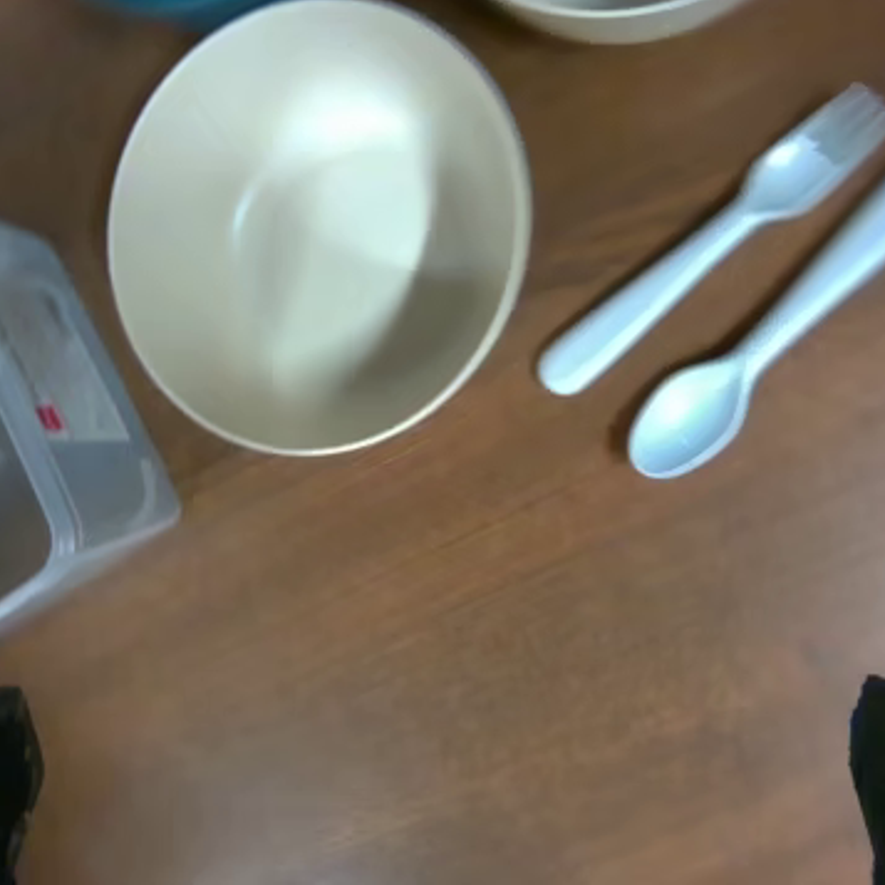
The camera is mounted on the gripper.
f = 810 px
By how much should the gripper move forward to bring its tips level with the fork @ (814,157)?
0.255 meters

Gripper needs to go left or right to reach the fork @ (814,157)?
right

